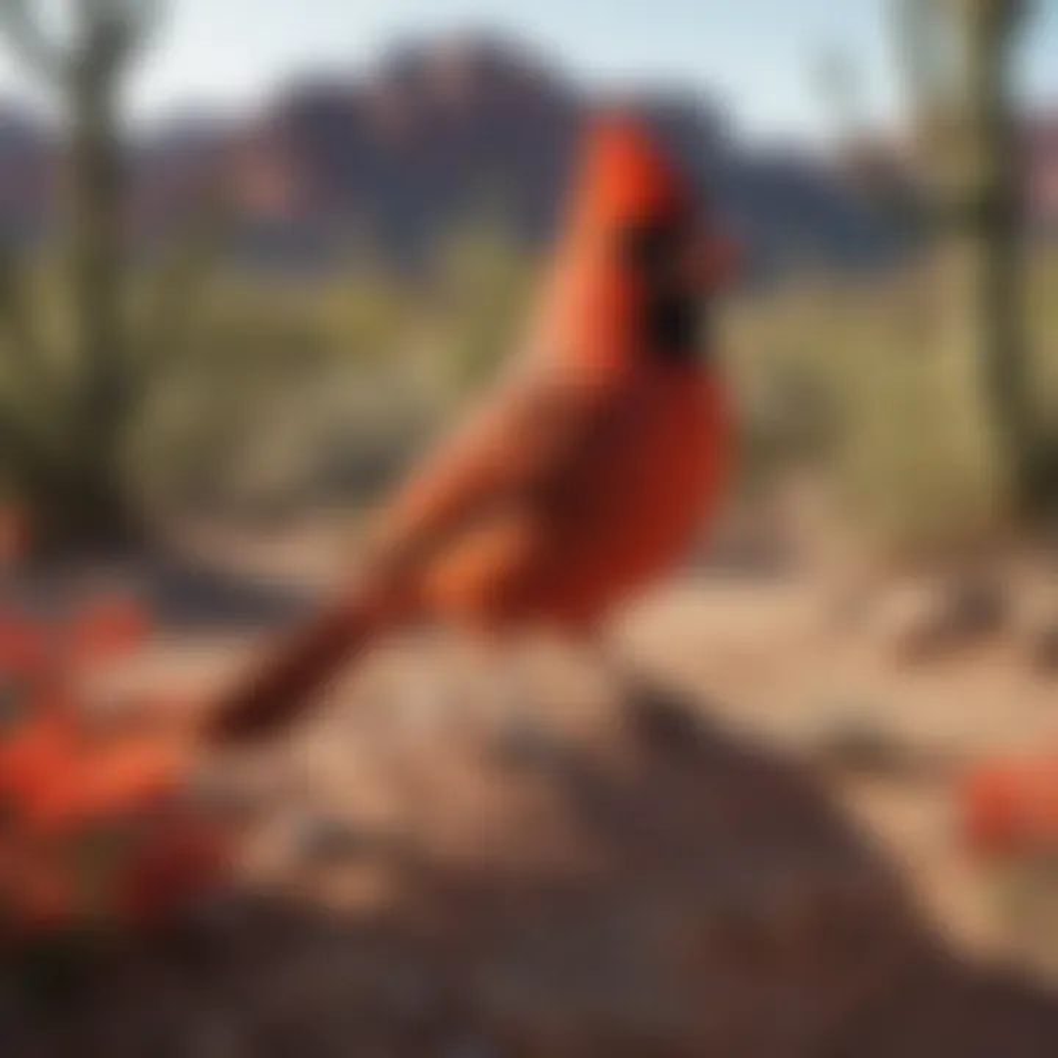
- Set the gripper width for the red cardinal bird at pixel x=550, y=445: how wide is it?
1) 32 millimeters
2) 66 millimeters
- 2) 66 millimeters
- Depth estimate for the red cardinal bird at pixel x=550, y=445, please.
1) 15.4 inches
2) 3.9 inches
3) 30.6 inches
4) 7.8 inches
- 3) 30.6 inches
